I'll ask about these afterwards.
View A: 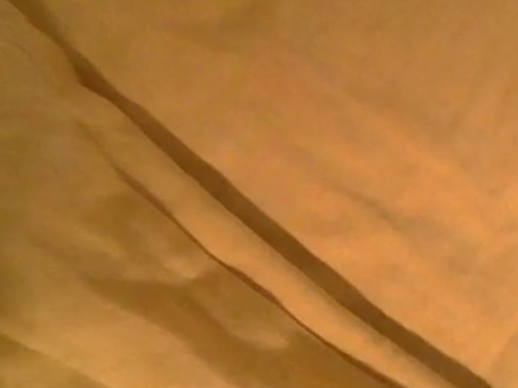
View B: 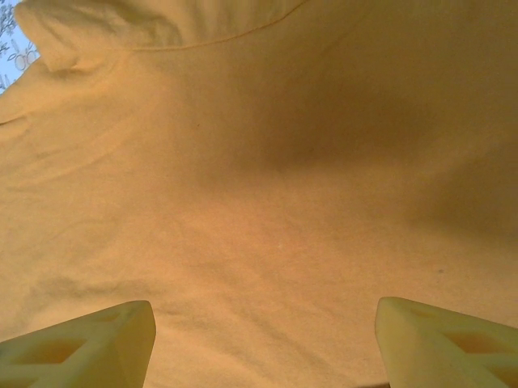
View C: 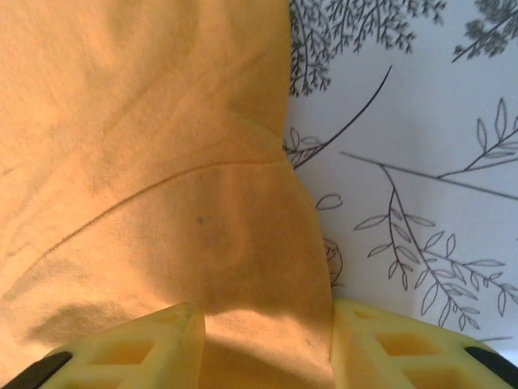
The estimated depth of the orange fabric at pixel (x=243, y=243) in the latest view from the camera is 8.9 centimetres.
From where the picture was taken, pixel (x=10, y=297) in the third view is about 11.6 centimetres away.
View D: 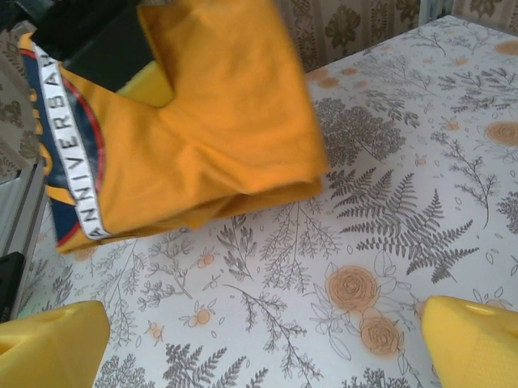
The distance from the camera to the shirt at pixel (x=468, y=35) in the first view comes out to 17.6 centimetres.
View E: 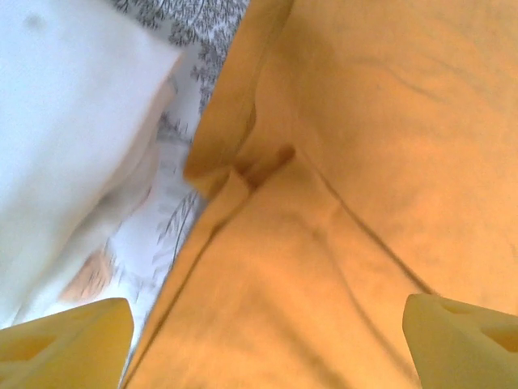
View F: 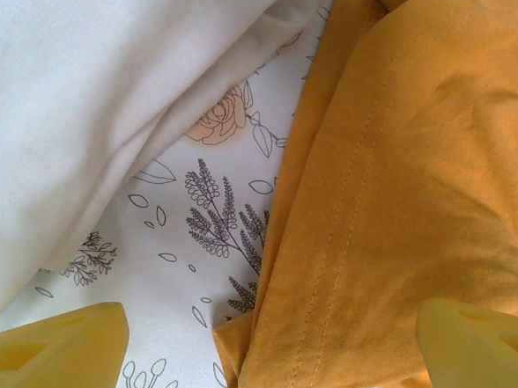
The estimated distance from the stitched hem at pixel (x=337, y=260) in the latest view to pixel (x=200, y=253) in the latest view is 4.7 centimetres.
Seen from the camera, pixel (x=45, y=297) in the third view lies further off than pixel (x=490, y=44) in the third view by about 4.4 centimetres.
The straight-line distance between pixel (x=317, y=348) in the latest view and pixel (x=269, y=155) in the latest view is 6.7 centimetres.
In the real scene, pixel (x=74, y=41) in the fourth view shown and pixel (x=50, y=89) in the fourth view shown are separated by 5.5 centimetres, point to point.
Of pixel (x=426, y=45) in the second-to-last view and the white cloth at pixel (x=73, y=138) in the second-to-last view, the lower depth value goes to the white cloth at pixel (x=73, y=138) in the second-to-last view.
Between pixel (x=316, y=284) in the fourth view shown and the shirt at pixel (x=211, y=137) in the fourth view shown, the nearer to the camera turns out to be the shirt at pixel (x=211, y=137) in the fourth view shown.
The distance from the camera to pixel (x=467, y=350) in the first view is 18.8 centimetres.
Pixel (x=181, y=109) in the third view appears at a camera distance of 8.4 centimetres.
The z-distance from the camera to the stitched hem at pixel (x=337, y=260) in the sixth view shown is 11.6 centimetres.
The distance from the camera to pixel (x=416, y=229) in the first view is 17.7 centimetres.
